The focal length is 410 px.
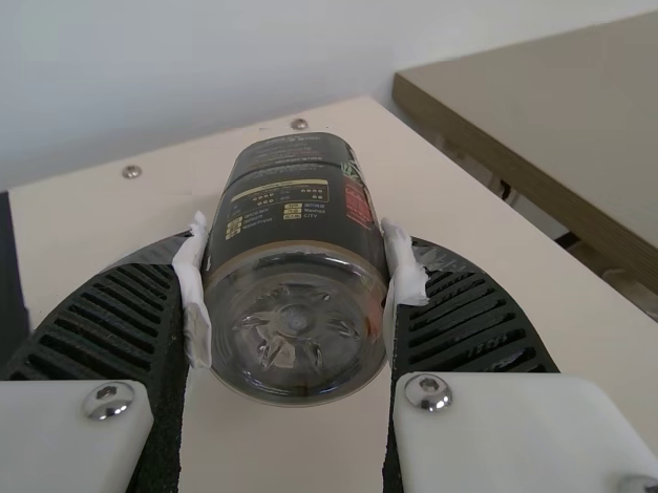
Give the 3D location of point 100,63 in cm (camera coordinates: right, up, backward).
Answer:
(-16.9, 13.5, -29.9)

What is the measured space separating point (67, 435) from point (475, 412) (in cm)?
5.8

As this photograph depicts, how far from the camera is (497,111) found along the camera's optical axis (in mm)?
384

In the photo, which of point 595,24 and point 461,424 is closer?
point 461,424

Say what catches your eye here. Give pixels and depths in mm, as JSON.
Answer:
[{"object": "bottle", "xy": [294, 214], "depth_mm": 109}]

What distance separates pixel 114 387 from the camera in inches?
2.51

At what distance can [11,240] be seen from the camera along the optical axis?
24.4 cm

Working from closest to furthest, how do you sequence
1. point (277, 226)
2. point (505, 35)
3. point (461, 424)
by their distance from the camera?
point (461, 424) < point (277, 226) < point (505, 35)

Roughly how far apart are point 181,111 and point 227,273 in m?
0.30

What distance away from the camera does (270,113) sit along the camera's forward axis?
39.5 centimetres

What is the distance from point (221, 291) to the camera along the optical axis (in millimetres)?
103

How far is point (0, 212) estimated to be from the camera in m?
0.26

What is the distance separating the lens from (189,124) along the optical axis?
1.187 ft

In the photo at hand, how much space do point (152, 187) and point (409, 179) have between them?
0.18 metres

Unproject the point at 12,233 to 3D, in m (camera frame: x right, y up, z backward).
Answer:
(-0.193, 0.008, -0.247)

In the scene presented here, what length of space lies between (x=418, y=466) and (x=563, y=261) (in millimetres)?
245

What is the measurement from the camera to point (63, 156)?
323 mm

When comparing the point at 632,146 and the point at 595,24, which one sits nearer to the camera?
the point at 632,146
